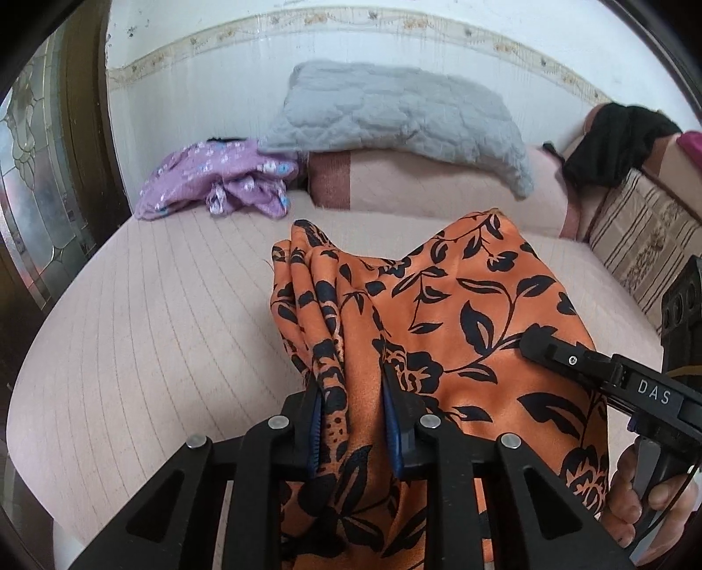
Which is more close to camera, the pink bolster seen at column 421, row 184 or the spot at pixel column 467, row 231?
Going with the spot at pixel column 467, row 231.

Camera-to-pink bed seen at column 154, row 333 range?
It's about 29.2 centimetres away.

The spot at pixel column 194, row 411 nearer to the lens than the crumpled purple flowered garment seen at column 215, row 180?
yes

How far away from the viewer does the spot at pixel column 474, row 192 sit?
The camera is 55.6 centimetres from the spot at pixel column 474, row 192.

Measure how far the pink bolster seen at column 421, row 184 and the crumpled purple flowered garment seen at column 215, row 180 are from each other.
Best guess: 45.5 centimetres.

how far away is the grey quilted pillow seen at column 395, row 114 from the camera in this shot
I'd say 43.8 centimetres.

